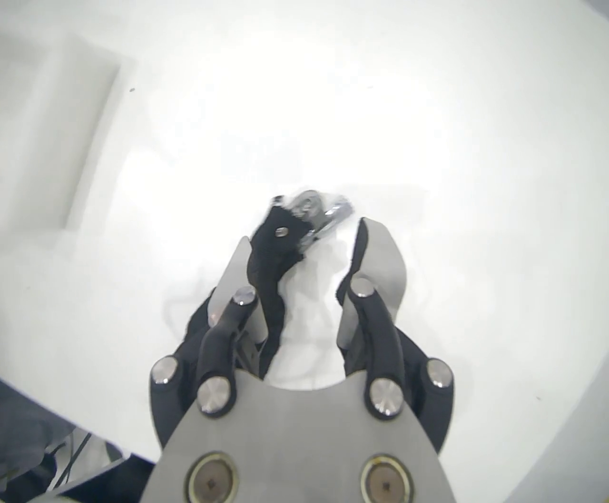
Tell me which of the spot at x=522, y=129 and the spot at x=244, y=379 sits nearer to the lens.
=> The spot at x=244, y=379
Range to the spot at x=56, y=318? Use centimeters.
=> About 20.8cm
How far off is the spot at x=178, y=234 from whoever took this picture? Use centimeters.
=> About 19.3cm
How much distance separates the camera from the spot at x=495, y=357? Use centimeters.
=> About 19.5cm
